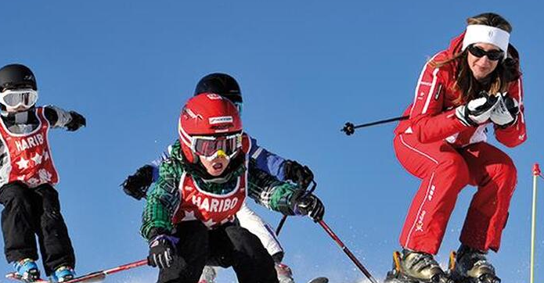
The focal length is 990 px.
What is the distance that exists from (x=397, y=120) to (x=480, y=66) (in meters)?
0.85

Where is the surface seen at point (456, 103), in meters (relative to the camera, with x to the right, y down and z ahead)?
(1.20, -0.25, 6.56)

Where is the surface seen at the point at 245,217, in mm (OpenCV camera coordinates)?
(-201, 577, 7487)

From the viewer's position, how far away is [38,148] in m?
7.05

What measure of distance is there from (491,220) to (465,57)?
3.64 ft

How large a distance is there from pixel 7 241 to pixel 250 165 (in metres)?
2.17

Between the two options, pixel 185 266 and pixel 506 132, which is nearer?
pixel 185 266

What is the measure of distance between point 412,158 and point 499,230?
749 millimetres

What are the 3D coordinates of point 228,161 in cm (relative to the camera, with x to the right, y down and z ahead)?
(-23, 11, 521)

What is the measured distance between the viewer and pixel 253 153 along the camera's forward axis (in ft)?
18.7

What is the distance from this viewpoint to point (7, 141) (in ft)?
22.9

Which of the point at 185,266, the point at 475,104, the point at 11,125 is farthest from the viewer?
the point at 11,125

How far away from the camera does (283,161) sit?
230 inches

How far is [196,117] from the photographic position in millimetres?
5106

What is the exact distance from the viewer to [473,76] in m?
6.50

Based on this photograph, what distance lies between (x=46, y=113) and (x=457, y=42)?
2.99m

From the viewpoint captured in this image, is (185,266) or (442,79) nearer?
(185,266)

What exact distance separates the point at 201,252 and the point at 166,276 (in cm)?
22

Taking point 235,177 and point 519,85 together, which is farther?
point 519,85

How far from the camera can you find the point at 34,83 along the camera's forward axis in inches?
281

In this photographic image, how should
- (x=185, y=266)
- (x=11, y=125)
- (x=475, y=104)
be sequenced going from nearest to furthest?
(x=185, y=266) → (x=475, y=104) → (x=11, y=125)

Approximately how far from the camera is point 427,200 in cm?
651

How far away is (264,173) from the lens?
18.0ft
